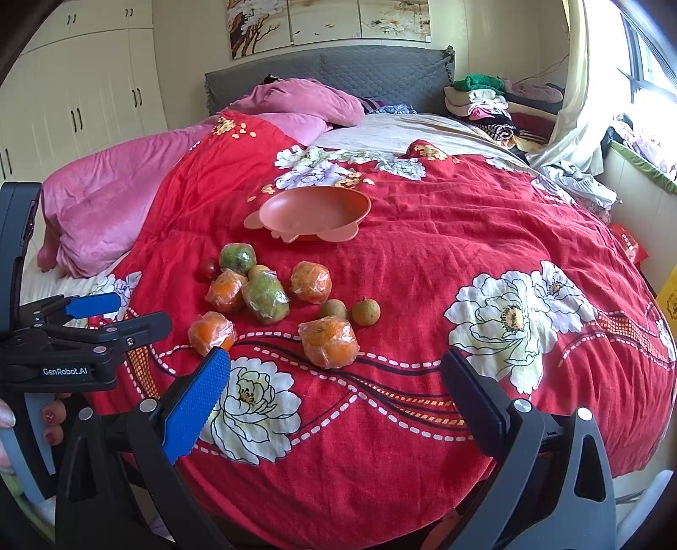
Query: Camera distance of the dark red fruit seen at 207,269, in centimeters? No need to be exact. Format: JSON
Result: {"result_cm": 27}
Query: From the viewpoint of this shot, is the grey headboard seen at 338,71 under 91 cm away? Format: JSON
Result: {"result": false}
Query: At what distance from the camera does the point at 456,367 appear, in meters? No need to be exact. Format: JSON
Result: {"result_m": 0.09}
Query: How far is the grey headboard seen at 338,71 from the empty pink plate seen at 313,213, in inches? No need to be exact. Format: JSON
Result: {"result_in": 77}
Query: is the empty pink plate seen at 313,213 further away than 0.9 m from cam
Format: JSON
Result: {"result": false}
